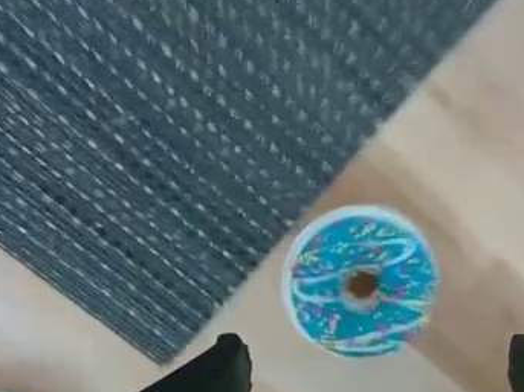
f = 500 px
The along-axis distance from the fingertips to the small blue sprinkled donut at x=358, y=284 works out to 0.05 meters.
